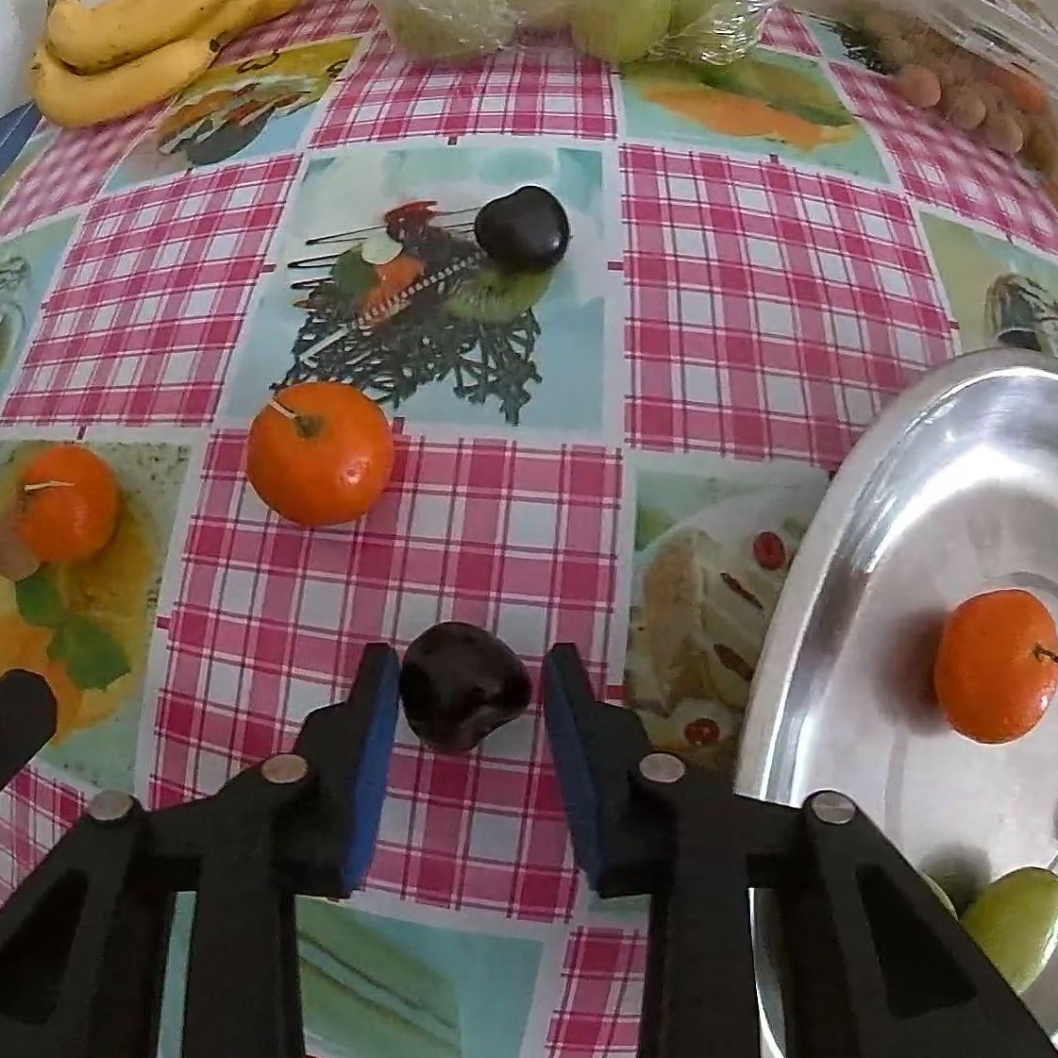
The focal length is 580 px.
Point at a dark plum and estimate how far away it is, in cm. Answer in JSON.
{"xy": [463, 687], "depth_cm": 11.9}
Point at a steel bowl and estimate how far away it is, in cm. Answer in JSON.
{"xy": [893, 449], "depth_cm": 10.7}
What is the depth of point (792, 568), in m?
0.104
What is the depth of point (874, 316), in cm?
14.9
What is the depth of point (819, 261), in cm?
15.7
